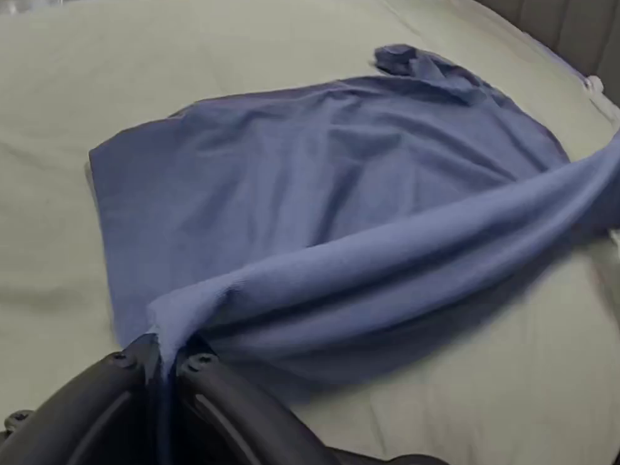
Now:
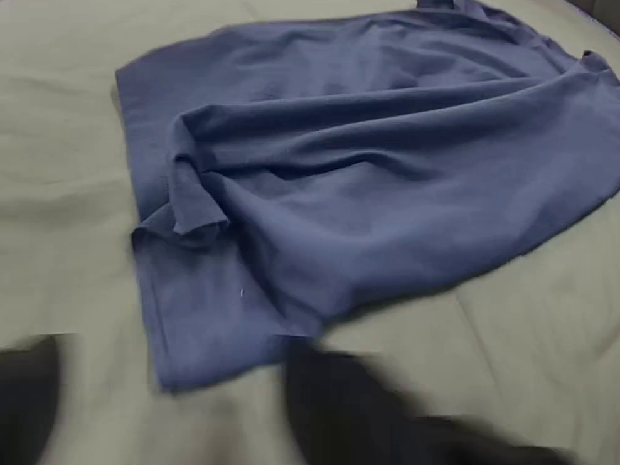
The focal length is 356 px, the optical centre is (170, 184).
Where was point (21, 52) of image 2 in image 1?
out of view
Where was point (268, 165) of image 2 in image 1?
moved
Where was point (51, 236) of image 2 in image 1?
[43, 323]
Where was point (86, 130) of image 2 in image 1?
[64, 216]
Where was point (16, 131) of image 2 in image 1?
out of view
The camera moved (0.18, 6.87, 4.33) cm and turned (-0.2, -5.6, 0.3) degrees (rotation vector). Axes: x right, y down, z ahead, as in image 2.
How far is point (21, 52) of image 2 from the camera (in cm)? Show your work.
In image 1: out of view, so can't triangulate
Depth ≈ 43.2 cm
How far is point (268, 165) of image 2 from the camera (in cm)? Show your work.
In image 1: it moved, so can't triangulate
Depth ≈ 20.5 cm
